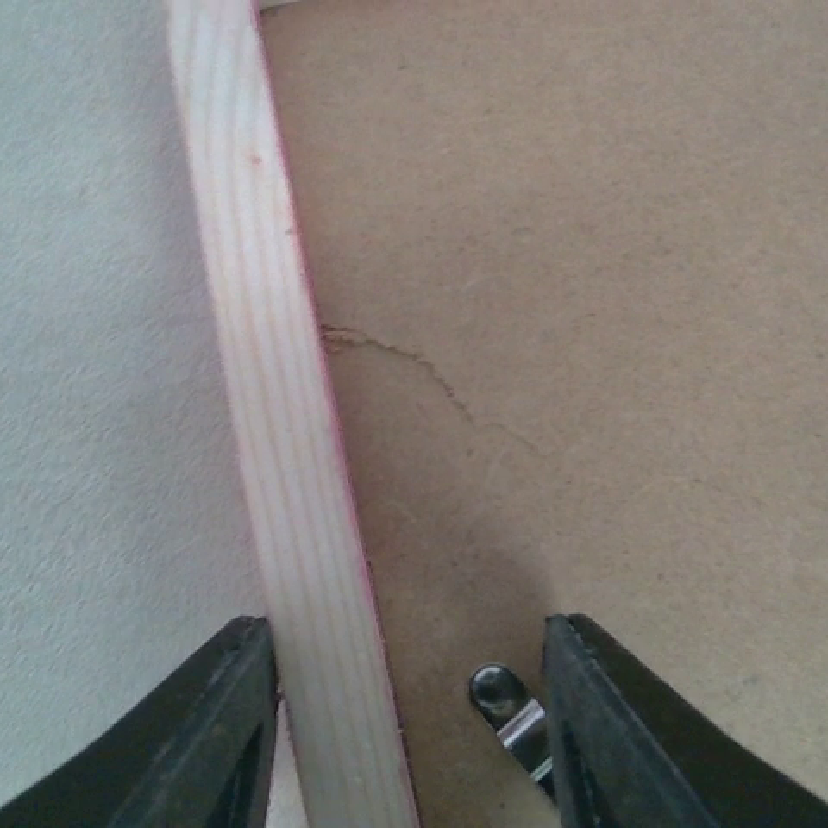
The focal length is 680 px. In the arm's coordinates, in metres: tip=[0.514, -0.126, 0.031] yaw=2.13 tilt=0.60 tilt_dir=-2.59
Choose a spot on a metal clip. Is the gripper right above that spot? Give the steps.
Metal clip: at (513, 709)
Spot straight below the gripper: (412, 639)
Error right in the picture ≈ 0.014 m
Error up in the picture ≈ -0.009 m
Picture right, in the arm's axes = (cos(yaw), sin(yaw)) = (cos(2.13), sin(2.13)) = (-0.531, 0.848)
Picture up, in the arm's axes = (-sin(yaw), cos(yaw)) = (-0.848, -0.531)
Move = error right × picture right + error up × picture up = 0.014 × (-0.531, 0.848) + (-0.009) × (-0.848, -0.531) = (0.000, 0.017) m
Target = tip + move = (0.514, -0.126) + (0.000, 0.017) = (0.514, -0.109) m
Length of the move = √(0.000² + 0.017²) = 0.017 m
Lined up (within 0.02 m)? 0.017 < 0.02, so yes
